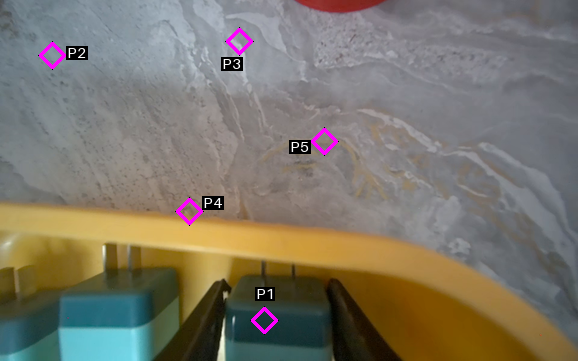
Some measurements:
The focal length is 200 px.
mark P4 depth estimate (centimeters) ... 11.0
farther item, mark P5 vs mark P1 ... mark P5
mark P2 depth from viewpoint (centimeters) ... 12.5
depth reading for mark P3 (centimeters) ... 11.0
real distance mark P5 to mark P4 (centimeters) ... 8.0
